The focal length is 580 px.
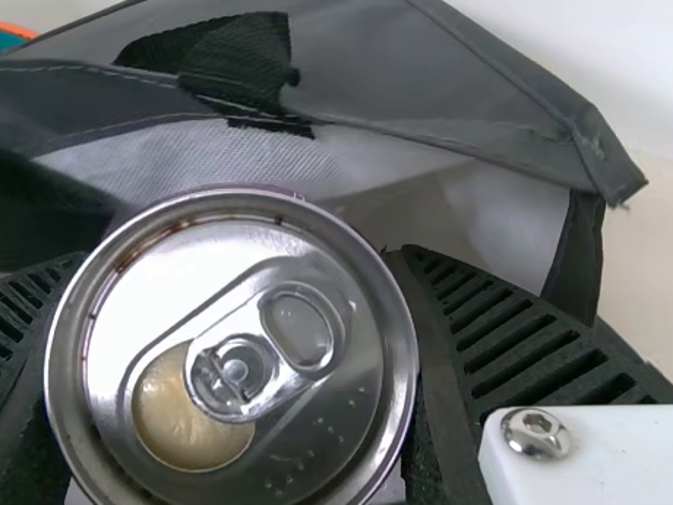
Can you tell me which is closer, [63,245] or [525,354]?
[525,354]

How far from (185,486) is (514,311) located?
5.8 cm

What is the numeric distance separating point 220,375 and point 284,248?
0.068ft

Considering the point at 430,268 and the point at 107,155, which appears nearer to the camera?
the point at 430,268

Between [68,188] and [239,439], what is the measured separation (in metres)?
0.116

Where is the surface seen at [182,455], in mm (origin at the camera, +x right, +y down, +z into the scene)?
(-22, 29, 83)

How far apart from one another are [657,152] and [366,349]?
0.389 metres

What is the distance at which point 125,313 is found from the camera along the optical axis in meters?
0.084

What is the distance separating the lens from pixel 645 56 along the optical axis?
0.353m

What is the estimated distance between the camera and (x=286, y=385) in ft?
0.276

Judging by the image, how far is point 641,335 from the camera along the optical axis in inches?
13.42

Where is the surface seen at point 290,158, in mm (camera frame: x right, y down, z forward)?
(-15, -29, 178)

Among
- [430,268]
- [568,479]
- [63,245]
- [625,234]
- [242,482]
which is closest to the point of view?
[568,479]

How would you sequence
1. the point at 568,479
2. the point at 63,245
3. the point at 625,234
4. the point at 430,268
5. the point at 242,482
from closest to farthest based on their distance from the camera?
1. the point at 568,479
2. the point at 242,482
3. the point at 430,268
4. the point at 63,245
5. the point at 625,234

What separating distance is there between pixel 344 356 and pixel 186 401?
2.4 centimetres

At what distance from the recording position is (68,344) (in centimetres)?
8.2

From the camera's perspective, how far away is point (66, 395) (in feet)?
0.265

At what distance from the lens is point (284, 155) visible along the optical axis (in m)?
0.178

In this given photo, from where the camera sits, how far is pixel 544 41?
0.386 metres

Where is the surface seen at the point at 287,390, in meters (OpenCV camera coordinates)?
(-0.007, 0.020, 0.084)

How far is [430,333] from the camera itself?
0.304ft
